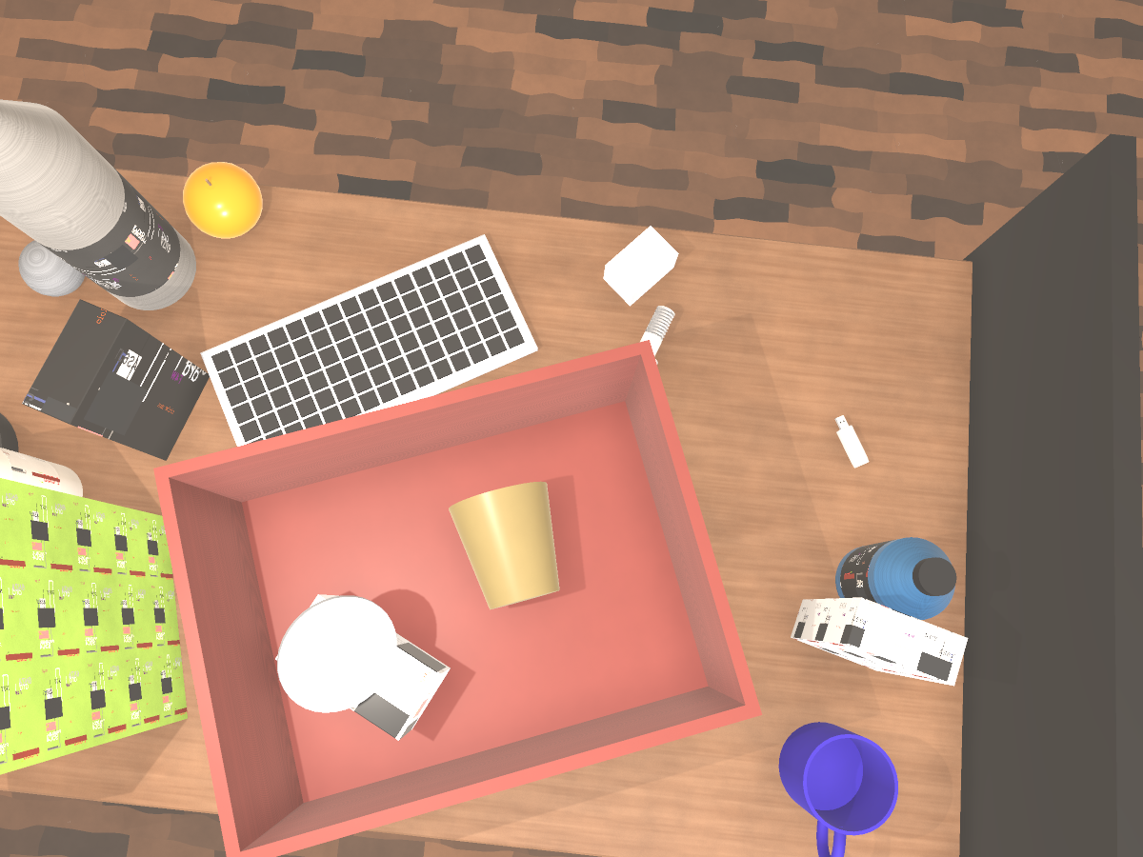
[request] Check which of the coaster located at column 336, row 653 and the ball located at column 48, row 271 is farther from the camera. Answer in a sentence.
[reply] For the coaster located at column 336, row 653 versus the ball located at column 48, row 271, the deeper object is the ball.
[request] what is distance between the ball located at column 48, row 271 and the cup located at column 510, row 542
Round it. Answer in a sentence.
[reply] As the crow flies, the ball located at column 48, row 271 to the cup located at column 510, row 542 is 51 cm.
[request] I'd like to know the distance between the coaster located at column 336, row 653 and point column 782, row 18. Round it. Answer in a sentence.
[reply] Point column 782, row 18 lies at a distance from the coaster located at column 336, row 653 of about 161 cm.
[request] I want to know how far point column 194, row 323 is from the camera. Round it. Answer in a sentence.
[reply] Along the camera's viewing axis, point column 194, row 323 is 90 cm out.
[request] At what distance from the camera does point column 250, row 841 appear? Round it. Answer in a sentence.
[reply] The z-distance from the camera to point column 250, row 841 is 67 cm.
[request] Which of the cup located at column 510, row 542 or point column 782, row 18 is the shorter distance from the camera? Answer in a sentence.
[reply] Looking at the cup located at column 510, row 542 and point column 782, row 18, the camera sits closer to the cup located at column 510, row 542.
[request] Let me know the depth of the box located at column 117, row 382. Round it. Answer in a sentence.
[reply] The box located at column 117, row 382 sits 74 cm from the camera.
